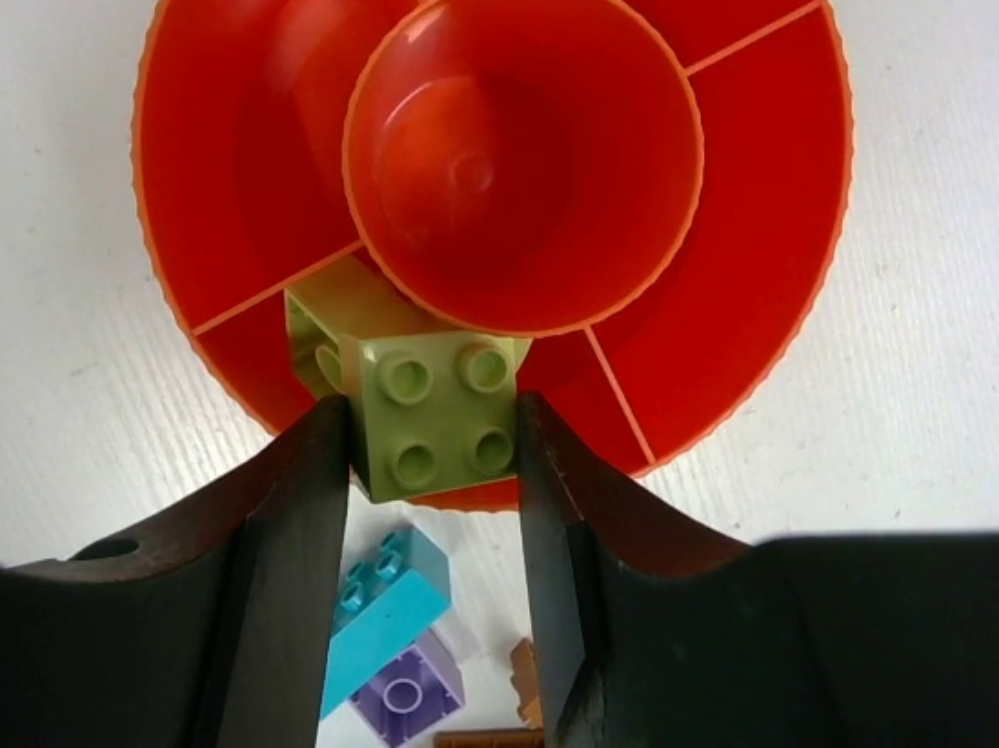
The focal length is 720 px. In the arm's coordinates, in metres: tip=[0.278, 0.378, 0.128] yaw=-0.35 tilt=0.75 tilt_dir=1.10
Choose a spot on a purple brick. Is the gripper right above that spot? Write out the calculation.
Purple brick: pixel (417, 688)
Where the gripper would land: (435, 409)
Error right in the picture ≈ -0.002 m
Error up in the picture ≈ -0.121 m
Picture right, in the arm's axes = (cos(yaw), sin(yaw)) = (cos(-0.35), sin(-0.35)) = (0.939, -0.343)
Picture up, in the arm's axes = (-sin(yaw), cos(yaw)) = (0.343, 0.939)
Move = error right · picture right + error up · picture up = -0.002 · (0.939, -0.343) + (-0.121) · (0.343, 0.939) = (-0.043, -0.113) m
Goal = tip + move = (0.278, 0.378) + (-0.043, -0.113) = (0.235, 0.265) m
Length of the move = √((-0.043)² + (-0.113)²) = 0.121 m
Lined up (within 0.02 m)? 0.121 ≥ 0.02, so no
